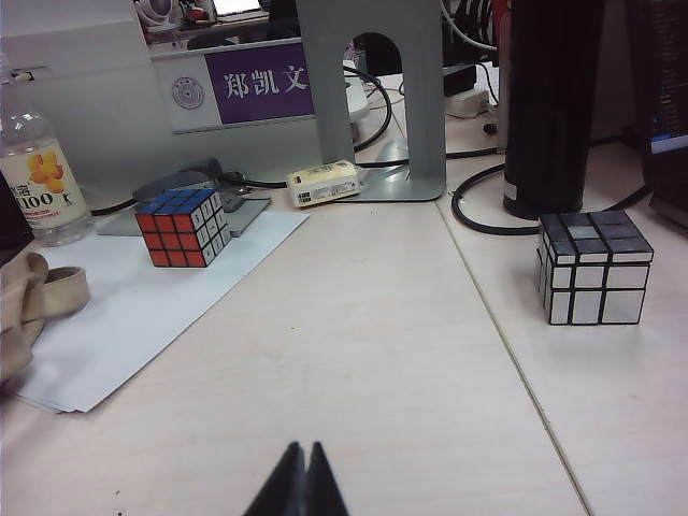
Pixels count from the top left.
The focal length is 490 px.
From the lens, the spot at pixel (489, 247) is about 42 centimetres away.
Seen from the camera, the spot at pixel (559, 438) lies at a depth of 25 centimetres.
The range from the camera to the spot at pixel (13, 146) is 50 centimetres.
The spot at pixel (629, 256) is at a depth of 29 centimetres.
